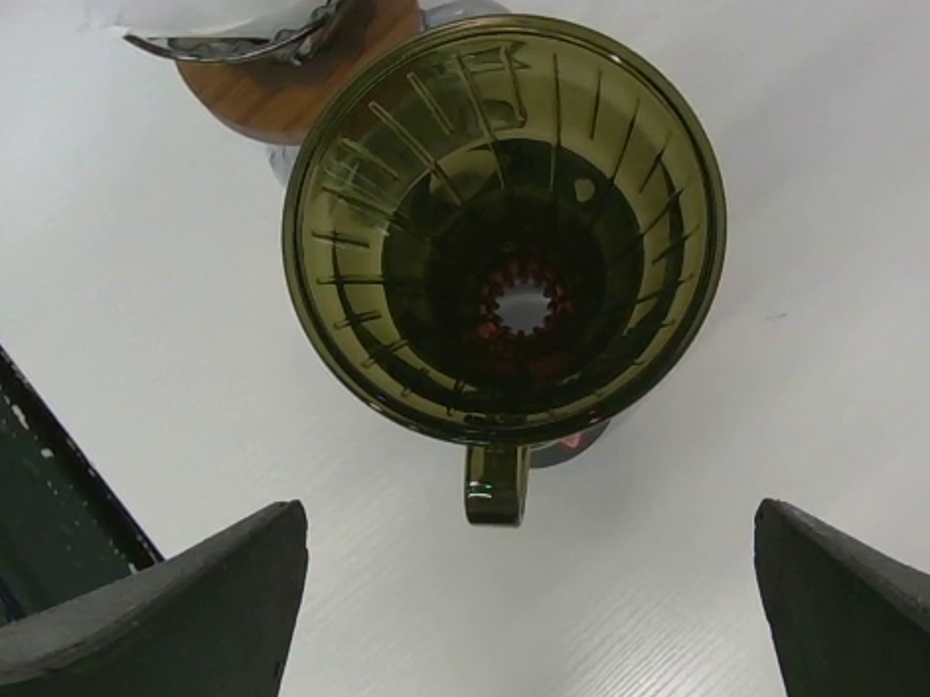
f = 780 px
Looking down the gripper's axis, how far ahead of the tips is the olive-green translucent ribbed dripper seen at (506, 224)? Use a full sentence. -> Projected onto the approach axis, the distance from the fingertips to the olive-green translucent ribbed dripper seen at (506, 224) comes to 0.127 metres.
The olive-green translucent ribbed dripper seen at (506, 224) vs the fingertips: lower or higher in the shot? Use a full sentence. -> The olive-green translucent ribbed dripper seen at (506, 224) is higher in the shot.
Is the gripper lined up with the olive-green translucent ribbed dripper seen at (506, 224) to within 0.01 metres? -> no
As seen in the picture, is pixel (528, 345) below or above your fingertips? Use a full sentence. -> Pixel (528, 345) appears above the fingertips in the picture.
